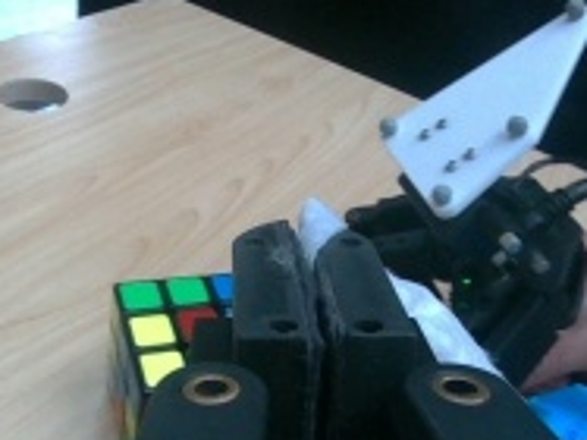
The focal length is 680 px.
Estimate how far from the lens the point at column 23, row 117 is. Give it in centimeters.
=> 44.8 centimeters
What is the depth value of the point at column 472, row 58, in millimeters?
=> 1337 millimeters
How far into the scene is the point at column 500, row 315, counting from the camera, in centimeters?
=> 25.6 centimeters
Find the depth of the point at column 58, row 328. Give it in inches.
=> 12.0 inches
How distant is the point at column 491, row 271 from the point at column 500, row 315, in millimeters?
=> 17 millimeters
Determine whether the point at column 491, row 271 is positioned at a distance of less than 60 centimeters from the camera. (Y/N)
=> Y
